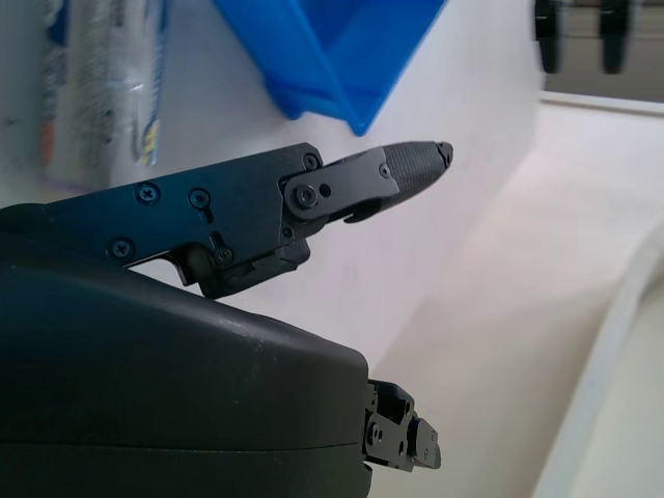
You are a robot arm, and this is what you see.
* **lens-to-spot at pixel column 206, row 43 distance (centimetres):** 25.0
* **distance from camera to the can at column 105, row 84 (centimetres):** 17.3
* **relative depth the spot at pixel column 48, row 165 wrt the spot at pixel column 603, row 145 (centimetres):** -111.5
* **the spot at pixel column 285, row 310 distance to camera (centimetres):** 38.9
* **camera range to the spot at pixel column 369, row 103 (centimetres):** 28.2
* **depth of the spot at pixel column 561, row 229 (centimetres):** 109.7
